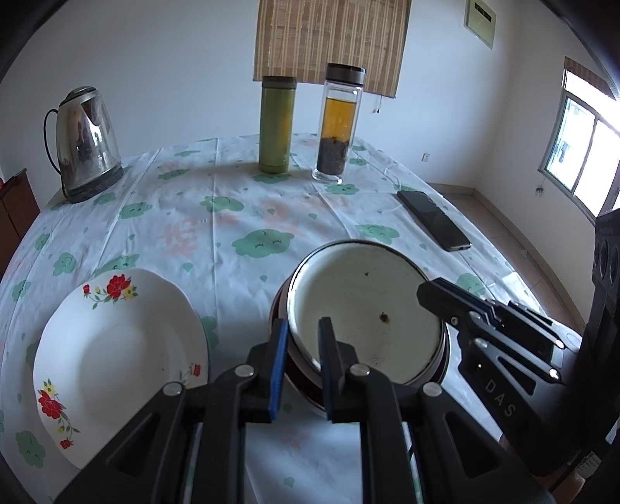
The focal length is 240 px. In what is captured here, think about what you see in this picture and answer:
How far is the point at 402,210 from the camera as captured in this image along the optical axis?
1.223 ft

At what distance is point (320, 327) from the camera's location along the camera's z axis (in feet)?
0.364

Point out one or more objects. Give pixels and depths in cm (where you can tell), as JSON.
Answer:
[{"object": "steel kettle", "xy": [85, 144]}, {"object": "green flask", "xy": [276, 124], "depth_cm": 35.5}, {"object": "table", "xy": [233, 217], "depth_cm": 30.5}, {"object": "glass tea bottle", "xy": [337, 124]}]

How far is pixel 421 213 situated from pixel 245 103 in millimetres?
1529

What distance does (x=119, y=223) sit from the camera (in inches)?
10.98

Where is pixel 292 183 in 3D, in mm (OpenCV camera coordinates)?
(-19, -141, 393)

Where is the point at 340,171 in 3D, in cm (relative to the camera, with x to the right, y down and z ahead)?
(6.7, -16.8, 40.2)

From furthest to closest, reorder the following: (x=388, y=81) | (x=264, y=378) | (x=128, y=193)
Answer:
(x=388, y=81), (x=128, y=193), (x=264, y=378)

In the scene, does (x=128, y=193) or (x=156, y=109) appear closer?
(x=128, y=193)

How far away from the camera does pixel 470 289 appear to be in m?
0.261

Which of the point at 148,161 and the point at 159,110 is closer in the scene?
the point at 148,161

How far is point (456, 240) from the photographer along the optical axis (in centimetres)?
32.6

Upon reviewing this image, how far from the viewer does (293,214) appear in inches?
12.70

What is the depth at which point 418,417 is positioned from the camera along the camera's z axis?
6.0 cm

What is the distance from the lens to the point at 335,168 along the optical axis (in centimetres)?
39.5

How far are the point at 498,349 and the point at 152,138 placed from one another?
188.8cm

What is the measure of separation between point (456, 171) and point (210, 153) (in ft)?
9.489

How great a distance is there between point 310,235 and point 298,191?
117 millimetres
